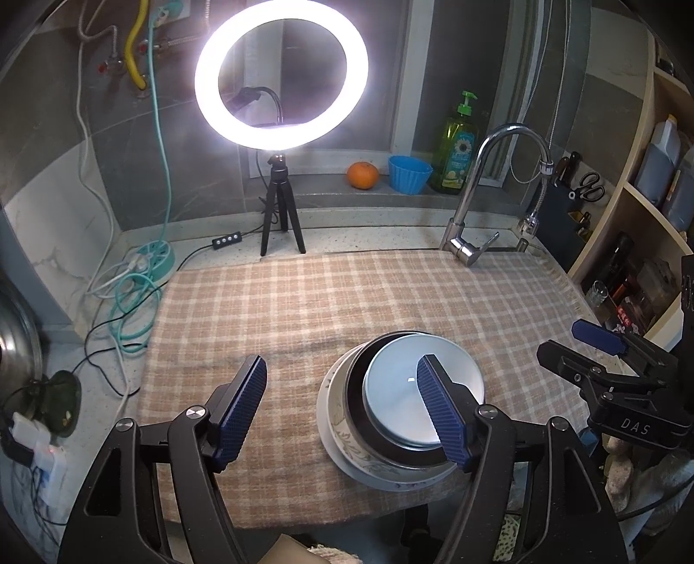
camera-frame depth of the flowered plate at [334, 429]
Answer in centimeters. roughly 24.4 cm
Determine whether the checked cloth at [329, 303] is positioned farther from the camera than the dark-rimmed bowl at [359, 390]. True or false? true
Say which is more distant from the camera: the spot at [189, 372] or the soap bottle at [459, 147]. the soap bottle at [459, 147]
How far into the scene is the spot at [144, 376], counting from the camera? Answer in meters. roughly 0.292 m
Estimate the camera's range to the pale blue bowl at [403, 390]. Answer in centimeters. roughly 21.6 cm
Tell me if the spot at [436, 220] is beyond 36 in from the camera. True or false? false
